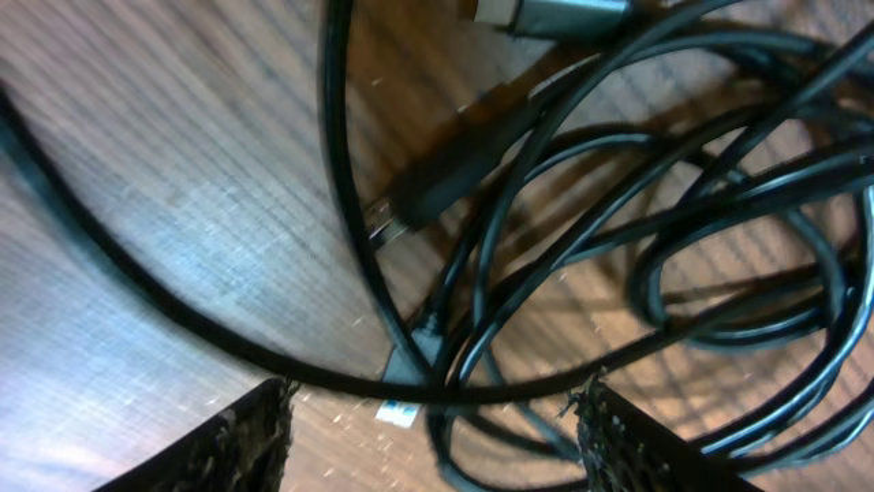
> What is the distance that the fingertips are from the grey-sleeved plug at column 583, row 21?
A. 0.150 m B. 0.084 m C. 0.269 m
B. 0.084 m
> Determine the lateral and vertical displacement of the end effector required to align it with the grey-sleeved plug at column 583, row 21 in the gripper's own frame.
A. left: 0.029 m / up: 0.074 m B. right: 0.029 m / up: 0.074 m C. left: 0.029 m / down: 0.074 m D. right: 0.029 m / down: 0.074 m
B. right: 0.029 m / up: 0.074 m
